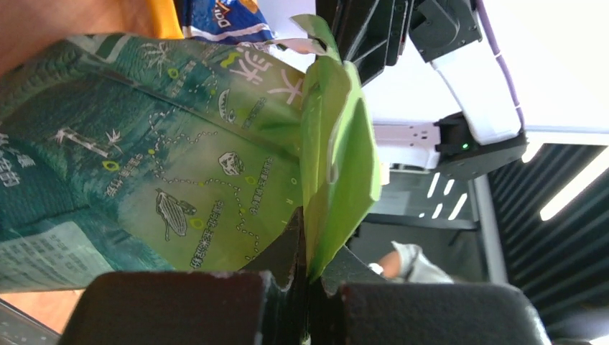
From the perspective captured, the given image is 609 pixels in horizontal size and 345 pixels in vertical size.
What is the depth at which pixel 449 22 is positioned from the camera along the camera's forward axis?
280 millimetres

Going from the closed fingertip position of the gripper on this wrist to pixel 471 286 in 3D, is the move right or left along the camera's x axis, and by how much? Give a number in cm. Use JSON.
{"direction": "right", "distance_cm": 1.9}

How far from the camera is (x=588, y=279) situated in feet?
6.985

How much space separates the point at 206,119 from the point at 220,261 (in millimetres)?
66

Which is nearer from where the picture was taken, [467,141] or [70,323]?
[70,323]

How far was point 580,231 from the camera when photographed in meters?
2.189

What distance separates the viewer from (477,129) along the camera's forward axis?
1.384 feet

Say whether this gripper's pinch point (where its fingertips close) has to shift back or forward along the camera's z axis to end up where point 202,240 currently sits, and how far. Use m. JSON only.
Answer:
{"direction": "back", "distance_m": 0.025}

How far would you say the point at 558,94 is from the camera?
0.646 meters

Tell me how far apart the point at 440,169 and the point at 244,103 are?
1.356 feet

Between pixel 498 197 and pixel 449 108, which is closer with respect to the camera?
pixel 449 108

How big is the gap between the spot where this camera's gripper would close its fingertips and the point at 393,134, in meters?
0.381

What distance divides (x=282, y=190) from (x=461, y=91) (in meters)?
0.323

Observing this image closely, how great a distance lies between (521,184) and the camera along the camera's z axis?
2.651 meters

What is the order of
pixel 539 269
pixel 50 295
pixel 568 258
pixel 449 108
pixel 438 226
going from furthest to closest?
1. pixel 438 226
2. pixel 539 269
3. pixel 568 258
4. pixel 449 108
5. pixel 50 295

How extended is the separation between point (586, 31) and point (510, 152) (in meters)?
0.327

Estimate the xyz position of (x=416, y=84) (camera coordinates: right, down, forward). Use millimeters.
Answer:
(251, -216, 734)

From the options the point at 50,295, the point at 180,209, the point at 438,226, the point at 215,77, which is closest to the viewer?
the point at 180,209

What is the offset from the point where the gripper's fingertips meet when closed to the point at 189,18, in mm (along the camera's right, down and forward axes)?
(-132, -191, 191)

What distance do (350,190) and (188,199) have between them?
8.0 cm

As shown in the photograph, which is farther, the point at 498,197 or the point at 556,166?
the point at 498,197

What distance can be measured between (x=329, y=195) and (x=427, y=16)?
0.878 feet

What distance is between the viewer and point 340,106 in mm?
87

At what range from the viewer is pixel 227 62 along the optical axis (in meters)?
0.153

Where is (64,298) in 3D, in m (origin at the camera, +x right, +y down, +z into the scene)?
(-0.197, 0.099, 0.247)

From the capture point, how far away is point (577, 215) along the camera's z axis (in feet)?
7.181

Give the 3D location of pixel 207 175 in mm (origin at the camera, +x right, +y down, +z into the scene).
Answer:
(-44, 0, 134)
